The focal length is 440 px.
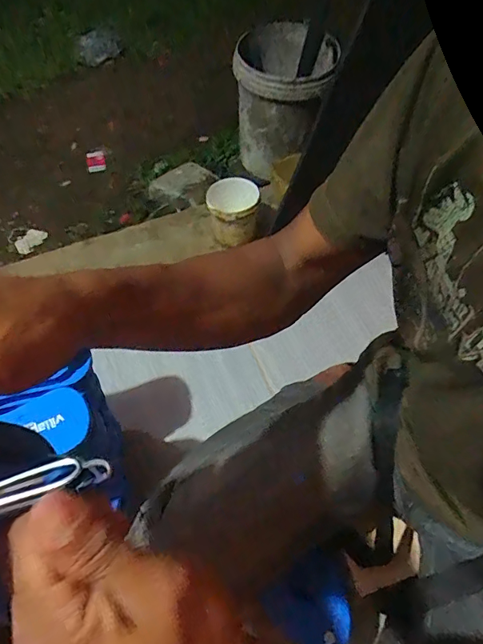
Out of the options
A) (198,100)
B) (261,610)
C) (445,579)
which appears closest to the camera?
(445,579)

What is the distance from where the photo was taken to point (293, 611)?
1.656 feet

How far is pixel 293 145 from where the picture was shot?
4.336 feet

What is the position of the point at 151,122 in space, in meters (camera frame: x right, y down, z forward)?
(-0.318, -0.706, 1.570)

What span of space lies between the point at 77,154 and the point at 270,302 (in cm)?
138.4

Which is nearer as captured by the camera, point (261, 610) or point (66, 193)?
point (261, 610)

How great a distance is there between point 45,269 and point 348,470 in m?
0.875

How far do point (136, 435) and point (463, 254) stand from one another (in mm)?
583

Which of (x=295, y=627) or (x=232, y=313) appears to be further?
(x=295, y=627)

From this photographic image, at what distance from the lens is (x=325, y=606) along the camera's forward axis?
513 mm

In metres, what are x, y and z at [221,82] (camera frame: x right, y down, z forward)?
(-0.078, -0.952, 1.763)

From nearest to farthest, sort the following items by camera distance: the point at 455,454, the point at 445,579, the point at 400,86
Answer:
the point at 400,86 → the point at 455,454 → the point at 445,579

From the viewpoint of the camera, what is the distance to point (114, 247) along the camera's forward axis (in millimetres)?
1104

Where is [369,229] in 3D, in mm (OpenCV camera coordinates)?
(89, -65, 309)

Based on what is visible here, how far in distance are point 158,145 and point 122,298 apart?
61.69 inches

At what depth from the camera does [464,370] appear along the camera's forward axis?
0.982 feet

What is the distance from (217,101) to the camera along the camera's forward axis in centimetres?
178.1

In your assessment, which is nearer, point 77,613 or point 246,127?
point 77,613

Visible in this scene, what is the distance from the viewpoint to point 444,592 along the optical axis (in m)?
0.410

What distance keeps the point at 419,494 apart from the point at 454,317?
0.710 ft

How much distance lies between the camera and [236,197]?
102.0cm

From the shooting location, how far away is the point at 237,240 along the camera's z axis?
3.490ft

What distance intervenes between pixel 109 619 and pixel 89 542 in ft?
0.081
